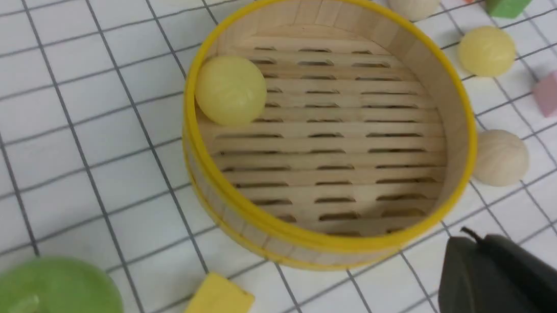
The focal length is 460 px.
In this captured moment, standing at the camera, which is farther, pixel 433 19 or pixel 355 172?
pixel 433 19

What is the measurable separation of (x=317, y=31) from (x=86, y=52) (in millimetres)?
193

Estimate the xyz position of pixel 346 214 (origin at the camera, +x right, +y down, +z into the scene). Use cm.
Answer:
(4.9, 4.2, 33.3)

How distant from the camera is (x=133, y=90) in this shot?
0.379m

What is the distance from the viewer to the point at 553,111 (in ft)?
1.429

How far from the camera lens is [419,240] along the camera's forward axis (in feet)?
1.203

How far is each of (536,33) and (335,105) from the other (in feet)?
0.901

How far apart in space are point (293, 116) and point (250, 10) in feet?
0.285

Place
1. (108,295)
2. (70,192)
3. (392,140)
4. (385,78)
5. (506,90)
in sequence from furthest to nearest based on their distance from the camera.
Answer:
(506,90) > (385,78) > (392,140) > (70,192) > (108,295)

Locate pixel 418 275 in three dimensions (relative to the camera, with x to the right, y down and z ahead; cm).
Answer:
(10.8, 9.2, 35.3)

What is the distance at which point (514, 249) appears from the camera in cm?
10.5

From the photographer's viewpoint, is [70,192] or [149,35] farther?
[149,35]

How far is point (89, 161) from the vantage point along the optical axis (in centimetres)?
34.8

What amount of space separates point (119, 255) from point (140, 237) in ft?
0.060

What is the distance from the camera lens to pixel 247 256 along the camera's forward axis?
0.338m

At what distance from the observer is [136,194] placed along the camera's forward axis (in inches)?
13.52

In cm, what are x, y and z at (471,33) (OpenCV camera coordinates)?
(18.5, -11.8, 43.8)

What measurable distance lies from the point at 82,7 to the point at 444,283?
39.1 centimetres

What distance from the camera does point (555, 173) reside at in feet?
1.373

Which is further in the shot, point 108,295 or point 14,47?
point 14,47

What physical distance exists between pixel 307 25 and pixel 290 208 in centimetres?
17.0

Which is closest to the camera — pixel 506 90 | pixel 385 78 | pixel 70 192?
pixel 70 192

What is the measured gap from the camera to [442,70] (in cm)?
37.1
